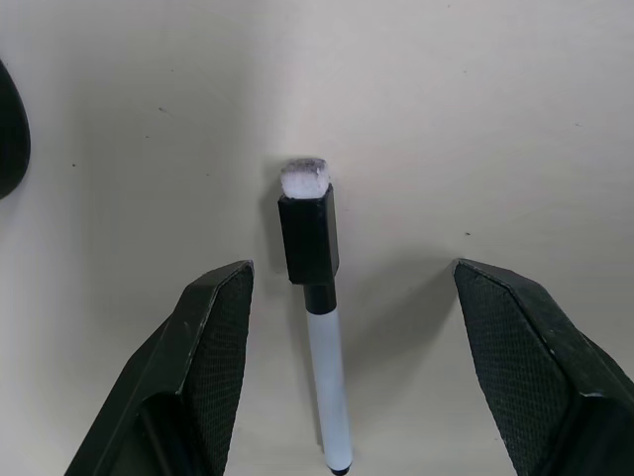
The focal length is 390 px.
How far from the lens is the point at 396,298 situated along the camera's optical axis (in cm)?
10.4

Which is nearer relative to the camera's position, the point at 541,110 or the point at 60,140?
the point at 541,110

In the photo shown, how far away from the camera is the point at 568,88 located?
7.7cm

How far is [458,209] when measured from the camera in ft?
0.298

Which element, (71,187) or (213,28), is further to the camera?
(71,187)

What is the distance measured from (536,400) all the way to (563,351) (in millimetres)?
10

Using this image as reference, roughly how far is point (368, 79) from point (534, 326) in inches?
2.31

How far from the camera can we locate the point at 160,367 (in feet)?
0.205

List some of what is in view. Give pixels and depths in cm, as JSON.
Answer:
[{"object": "marker", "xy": [321, 327], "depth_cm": 10.2}]

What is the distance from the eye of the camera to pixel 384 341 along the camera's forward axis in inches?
4.34

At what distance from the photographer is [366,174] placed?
92mm

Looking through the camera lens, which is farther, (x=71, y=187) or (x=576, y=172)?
(x=71, y=187)

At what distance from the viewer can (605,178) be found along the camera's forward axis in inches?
3.24

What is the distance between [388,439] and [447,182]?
0.086 m

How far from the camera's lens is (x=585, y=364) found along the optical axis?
61 millimetres

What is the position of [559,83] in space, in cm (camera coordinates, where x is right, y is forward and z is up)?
(4.9, 7.7, 3.2)

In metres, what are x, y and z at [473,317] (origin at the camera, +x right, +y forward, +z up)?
(0.039, 0.096, -0.019)

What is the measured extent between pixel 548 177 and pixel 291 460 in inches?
4.83
